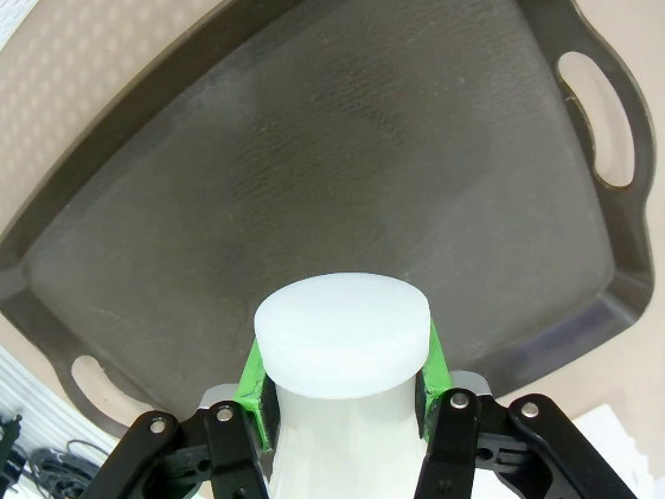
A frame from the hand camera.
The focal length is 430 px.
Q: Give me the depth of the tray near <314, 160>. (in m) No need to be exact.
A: 0.22
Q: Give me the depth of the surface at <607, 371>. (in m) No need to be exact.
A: 0.31
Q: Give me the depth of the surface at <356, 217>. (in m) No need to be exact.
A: 0.23
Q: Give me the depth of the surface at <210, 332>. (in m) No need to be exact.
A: 0.28
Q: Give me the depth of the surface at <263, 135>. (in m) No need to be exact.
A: 0.21
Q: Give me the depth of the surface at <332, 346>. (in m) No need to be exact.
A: 0.11
